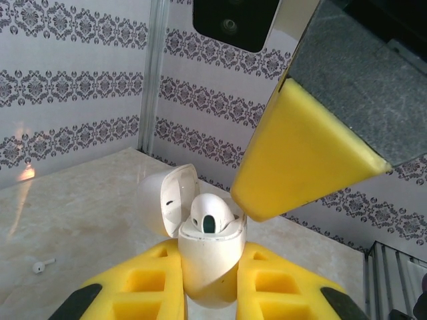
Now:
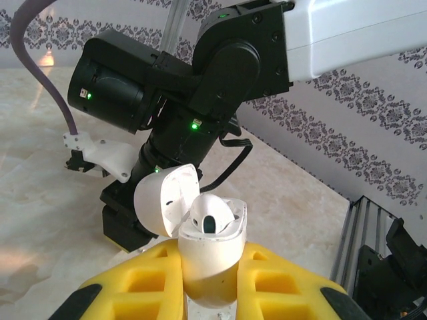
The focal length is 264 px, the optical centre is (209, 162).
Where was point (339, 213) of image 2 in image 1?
[356, 272]
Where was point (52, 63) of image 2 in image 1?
[33, 175]
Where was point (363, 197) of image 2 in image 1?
[376, 243]
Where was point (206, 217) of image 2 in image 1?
moved
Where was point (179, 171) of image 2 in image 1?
moved
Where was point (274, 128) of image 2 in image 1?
hidden
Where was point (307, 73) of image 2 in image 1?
moved
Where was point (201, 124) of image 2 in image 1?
hidden
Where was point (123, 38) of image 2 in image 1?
moved
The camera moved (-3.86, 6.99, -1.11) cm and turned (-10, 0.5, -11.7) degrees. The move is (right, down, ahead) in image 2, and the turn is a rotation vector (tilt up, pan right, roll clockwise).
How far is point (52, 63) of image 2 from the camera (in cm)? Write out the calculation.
In image 1: (33, 175)
Lens distortion: small
Without the rotation = (33, 175) rotated by (10, -0.5, 11.7) degrees = (32, 92)
Shift in y = 92 - 63 = 29 px
Pixels from centre = 92 - 162 = -70 px
Depth = (focal length * move down - pixels from centre * move ahead) / shift = (264 * 6.99 - (-70) * (-1.11)) / 29 = (1845.36 - 77.7) / 29 = 1767.66 / 29 = 61.0 cm
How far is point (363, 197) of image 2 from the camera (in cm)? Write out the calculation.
In image 1: (376, 243)
Lens distortion: small
Without the rotation = (376, 243) rotated by (10, -0.5, 11.7) degrees = (351, 225)
Shift in y = 225 - 197 = 28 px
Pixels from centre = 225 - 162 = 63 px
Depth = (focal length * move down - pixels from centre * move ahead) / shift = (264 * 6.99 - 63 * (-1.11)) / 28 = (1845.36 - (-69.93)) / 28 = 1915.29 / 28 = 68.4 cm
